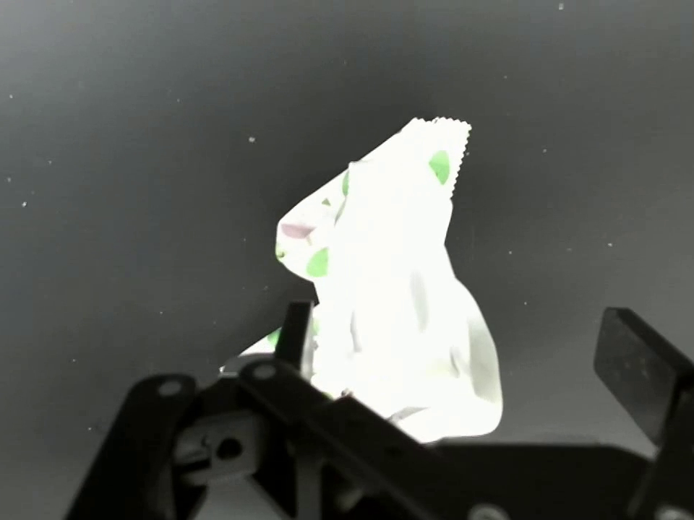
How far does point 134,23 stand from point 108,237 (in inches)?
4.18

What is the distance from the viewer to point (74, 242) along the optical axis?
27.8cm

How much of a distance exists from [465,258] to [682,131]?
0.115 metres

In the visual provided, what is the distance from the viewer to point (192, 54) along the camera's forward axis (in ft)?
0.770

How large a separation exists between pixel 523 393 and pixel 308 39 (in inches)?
9.04

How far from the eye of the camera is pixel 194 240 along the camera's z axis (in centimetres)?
27.5

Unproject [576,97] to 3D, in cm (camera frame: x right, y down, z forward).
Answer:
(10.3, -7.3, 23.7)

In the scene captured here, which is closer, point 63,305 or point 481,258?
point 481,258

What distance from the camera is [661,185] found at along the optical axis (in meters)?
0.254

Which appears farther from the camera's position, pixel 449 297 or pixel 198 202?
pixel 198 202

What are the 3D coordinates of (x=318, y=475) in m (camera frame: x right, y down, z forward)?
(-0.005, 0.039, 0.097)

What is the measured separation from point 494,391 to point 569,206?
0.120 m

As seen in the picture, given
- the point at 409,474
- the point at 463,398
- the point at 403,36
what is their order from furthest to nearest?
the point at 403,36, the point at 463,398, the point at 409,474

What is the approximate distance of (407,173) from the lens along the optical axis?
0.224 meters

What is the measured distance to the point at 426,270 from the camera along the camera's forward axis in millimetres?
193

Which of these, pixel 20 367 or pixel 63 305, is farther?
pixel 20 367

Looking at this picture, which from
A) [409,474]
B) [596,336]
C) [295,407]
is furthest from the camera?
[596,336]

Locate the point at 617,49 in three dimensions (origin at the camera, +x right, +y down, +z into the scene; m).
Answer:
(0.117, -0.091, 0.228)

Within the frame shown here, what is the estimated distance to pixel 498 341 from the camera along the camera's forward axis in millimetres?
297

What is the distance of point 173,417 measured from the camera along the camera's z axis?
0.099 meters

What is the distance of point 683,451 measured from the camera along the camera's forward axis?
0.084m

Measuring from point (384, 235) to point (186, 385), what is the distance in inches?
4.27

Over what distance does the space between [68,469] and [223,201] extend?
8.89 inches
